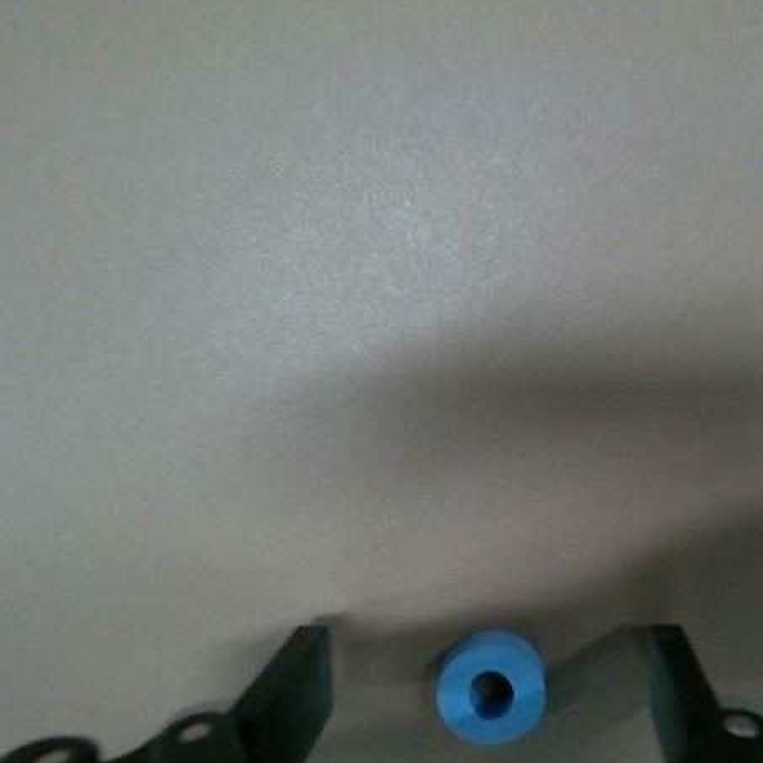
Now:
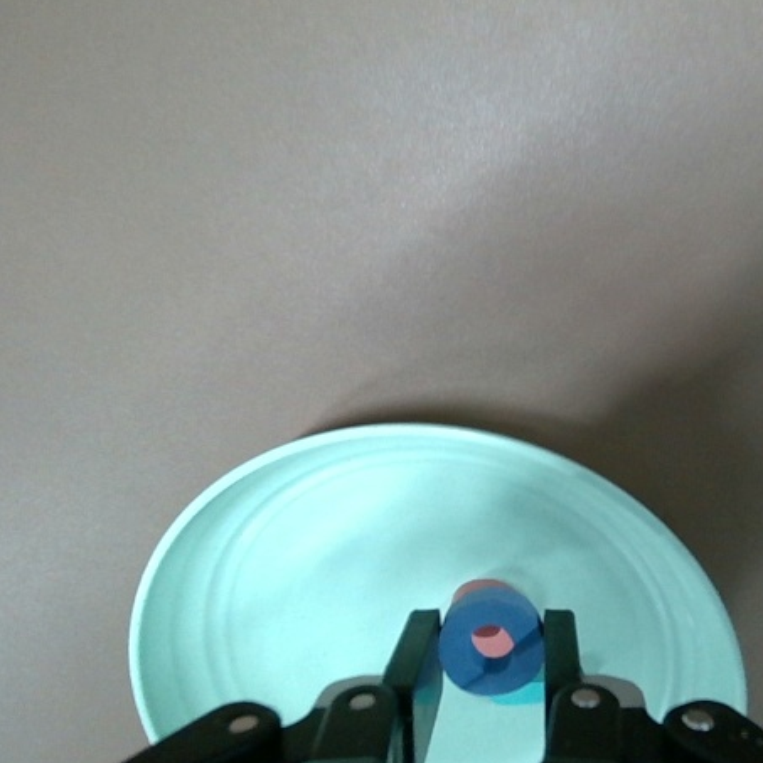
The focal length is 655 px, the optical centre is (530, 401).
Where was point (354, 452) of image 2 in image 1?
out of view
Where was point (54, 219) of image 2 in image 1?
out of view
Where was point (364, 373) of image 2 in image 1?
out of view
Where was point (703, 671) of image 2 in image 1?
out of view
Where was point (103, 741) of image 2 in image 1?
out of view
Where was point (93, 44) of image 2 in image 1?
out of view
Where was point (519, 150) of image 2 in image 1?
out of view
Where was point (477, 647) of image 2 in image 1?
moved
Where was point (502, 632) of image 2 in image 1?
moved
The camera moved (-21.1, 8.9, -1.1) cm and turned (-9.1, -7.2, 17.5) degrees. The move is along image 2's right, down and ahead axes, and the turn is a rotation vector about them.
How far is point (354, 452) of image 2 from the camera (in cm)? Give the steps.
In image 1: out of view, so can't triangulate
Depth by eye ≈ 19.1 cm
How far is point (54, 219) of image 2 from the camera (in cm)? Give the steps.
In image 1: out of view, so can't triangulate
Depth by eye ≈ 19.4 cm
